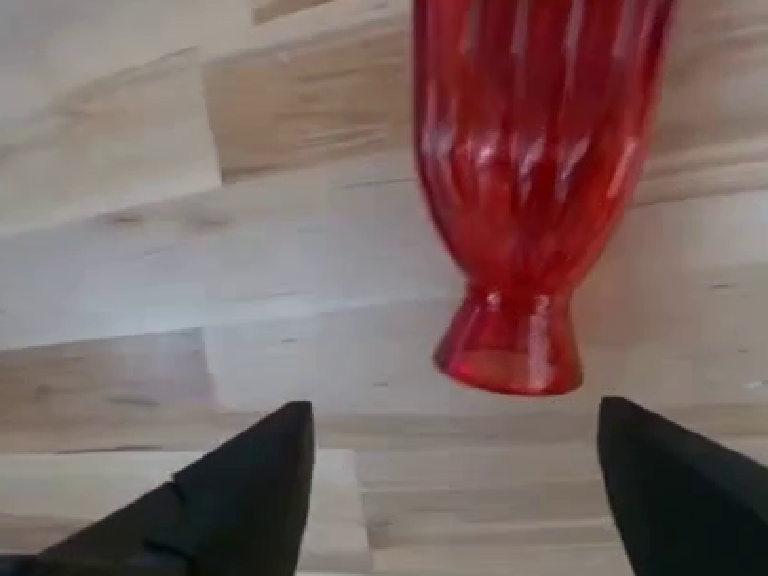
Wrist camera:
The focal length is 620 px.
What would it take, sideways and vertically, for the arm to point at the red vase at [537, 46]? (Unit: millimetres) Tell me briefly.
About 15 millimetres to the right and 63 millimetres up.
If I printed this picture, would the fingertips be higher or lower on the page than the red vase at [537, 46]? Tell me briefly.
In the picture, the fingertips appear lower than the red vase at [537, 46].
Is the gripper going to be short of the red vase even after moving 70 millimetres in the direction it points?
No.
